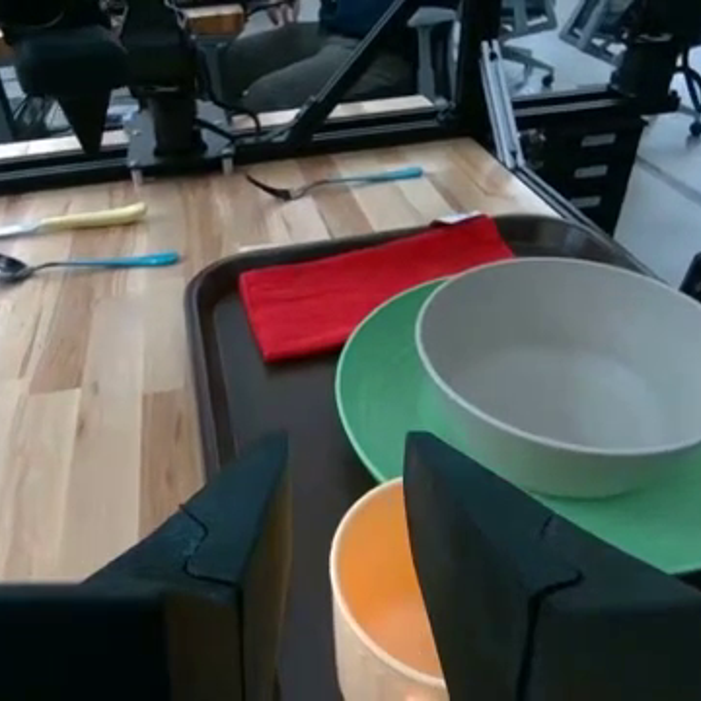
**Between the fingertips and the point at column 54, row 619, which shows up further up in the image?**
The fingertips.

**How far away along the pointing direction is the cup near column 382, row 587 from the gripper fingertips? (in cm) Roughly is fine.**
~13 cm.

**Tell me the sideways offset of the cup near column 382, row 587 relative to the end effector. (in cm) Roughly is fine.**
3 cm to the right.

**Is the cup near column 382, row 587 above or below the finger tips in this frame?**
Below.

